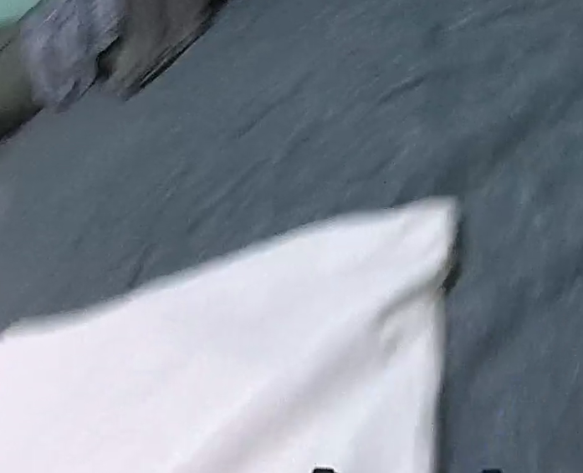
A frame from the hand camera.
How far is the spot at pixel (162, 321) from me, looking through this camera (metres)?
0.283m

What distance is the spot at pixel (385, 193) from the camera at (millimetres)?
279mm

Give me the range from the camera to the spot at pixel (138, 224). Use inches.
16.0in

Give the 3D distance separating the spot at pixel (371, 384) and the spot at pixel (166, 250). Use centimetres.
20.3cm

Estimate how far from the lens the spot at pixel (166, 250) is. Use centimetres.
35.7cm

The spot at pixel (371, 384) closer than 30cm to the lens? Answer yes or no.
Yes

